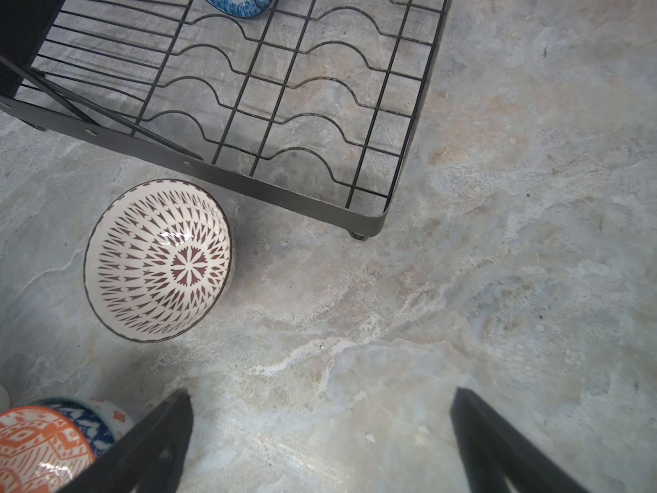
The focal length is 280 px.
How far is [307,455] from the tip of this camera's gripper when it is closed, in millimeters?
169

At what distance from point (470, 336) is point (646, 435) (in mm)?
135

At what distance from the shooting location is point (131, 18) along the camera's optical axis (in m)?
0.31

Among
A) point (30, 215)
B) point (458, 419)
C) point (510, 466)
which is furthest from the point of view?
point (30, 215)

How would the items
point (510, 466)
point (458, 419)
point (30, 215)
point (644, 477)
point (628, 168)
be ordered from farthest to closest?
point (30, 215)
point (628, 168)
point (644, 477)
point (458, 419)
point (510, 466)

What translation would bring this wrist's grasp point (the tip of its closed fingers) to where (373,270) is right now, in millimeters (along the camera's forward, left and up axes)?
(151, -42, 30)

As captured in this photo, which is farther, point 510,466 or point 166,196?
point 166,196

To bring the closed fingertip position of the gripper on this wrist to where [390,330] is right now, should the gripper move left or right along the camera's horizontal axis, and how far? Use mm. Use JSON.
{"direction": "right", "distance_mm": 55}

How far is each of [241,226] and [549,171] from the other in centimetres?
28.4

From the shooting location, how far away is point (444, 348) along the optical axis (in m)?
0.23

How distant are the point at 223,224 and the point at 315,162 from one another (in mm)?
103

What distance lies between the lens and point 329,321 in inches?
9.47

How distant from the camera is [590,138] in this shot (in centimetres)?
25.1

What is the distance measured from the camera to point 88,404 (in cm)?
19.0

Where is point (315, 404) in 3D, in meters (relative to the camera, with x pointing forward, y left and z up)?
(0.229, 0.011, -0.124)

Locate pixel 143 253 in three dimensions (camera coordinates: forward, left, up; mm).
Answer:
(239, 163, -6)

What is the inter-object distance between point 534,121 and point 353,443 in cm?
31.0

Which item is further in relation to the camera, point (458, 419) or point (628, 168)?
point (628, 168)

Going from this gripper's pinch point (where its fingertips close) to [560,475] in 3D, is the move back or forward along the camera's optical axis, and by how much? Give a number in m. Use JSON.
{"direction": "back", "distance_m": 0.034}

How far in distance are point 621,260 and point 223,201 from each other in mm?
350

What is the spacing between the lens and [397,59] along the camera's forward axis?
26.8 cm

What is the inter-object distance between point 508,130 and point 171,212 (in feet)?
1.03

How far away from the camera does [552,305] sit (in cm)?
22.9

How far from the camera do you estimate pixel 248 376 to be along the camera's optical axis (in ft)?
0.78

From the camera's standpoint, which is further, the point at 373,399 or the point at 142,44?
the point at 142,44

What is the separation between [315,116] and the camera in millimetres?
267

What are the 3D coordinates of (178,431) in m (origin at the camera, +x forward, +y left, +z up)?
(0.083, 0.046, -0.053)
